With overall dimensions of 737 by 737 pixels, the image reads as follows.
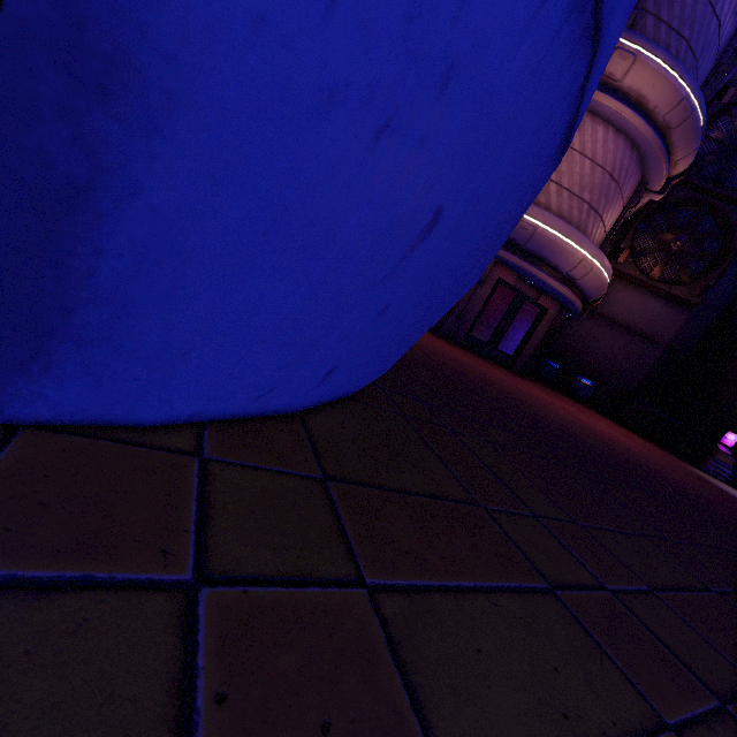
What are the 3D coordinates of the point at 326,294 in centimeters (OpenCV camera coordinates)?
(-13, -22, 111)

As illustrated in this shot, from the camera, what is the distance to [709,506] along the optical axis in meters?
5.91

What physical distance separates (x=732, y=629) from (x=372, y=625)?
89.0 inches

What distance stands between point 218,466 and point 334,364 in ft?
1.89

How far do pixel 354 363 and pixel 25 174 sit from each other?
117 centimetres

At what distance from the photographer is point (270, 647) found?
2.42 feet

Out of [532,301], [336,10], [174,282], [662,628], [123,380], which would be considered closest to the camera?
[336,10]

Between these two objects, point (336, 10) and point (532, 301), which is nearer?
point (336, 10)

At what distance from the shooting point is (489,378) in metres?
7.65

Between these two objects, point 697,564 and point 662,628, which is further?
point 697,564

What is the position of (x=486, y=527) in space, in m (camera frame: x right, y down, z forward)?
(0.52, 0.71, 1.63)

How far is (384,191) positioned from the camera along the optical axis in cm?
93

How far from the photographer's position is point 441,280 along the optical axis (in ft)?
5.03

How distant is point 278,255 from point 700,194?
21.7m

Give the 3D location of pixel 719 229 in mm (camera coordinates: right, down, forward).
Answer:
(14920, -5904, 15680)

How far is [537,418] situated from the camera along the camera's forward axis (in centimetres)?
556

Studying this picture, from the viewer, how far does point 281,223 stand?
0.82 m

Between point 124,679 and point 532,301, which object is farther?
point 532,301

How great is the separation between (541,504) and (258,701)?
204 cm

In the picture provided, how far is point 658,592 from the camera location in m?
1.89

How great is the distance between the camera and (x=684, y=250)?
16219 mm

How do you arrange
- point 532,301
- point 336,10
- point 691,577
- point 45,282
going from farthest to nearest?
point 532,301, point 691,577, point 45,282, point 336,10

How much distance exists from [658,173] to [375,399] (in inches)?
569
